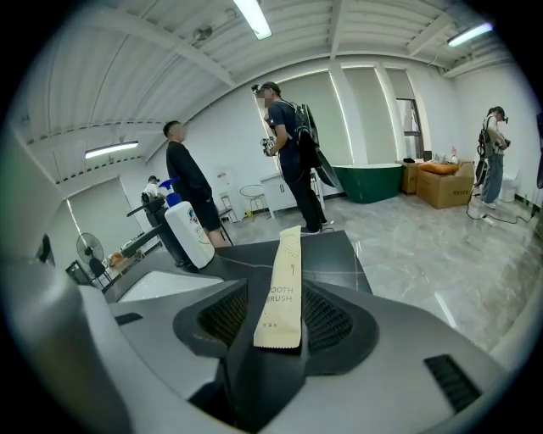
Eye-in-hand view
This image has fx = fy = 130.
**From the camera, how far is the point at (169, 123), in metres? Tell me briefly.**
Roughly 0.94 m from the viewpoint.

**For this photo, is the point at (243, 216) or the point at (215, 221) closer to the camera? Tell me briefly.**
The point at (215, 221), by the look of it.

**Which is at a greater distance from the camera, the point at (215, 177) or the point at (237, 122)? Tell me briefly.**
Probably the point at (215, 177).

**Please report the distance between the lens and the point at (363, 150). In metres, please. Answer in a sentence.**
The depth is 2.08 m.

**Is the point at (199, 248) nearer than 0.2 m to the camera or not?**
No

